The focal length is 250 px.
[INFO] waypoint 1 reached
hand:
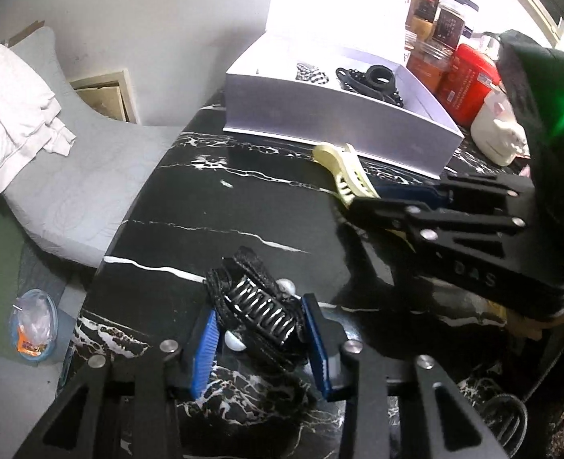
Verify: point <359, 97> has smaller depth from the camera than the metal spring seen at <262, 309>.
no
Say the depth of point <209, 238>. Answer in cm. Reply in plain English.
It's about 14.8 cm away.
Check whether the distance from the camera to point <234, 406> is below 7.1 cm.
no
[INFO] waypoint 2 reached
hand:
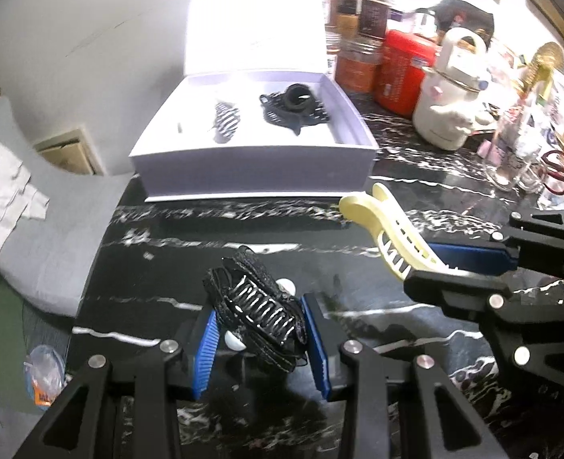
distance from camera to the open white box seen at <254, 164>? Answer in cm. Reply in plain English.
20.6 cm, roughly.
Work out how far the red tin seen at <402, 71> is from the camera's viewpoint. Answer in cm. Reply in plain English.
The camera is 31.0 cm from the red tin seen at <402, 71>.
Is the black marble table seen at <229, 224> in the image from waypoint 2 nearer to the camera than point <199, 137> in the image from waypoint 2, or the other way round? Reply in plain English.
That would be the black marble table seen at <229, 224> in the image from waypoint 2.
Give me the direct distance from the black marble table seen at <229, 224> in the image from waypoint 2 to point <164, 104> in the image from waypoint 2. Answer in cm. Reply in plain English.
Around 17.8 cm, point to point.
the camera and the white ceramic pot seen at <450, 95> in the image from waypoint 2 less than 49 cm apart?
yes
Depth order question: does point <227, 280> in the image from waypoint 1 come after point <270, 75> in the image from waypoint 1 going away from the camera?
no
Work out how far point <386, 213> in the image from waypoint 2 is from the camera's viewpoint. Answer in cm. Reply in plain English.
That's 12.4 cm.
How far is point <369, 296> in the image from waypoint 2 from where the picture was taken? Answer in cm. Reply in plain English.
Estimated at 17.9 cm.
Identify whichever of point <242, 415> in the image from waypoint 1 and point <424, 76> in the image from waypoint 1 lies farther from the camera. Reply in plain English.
Point <424, 76> in the image from waypoint 1 is further away.
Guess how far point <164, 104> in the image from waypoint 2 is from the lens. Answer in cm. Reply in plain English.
I'd estimate 24.7 cm.
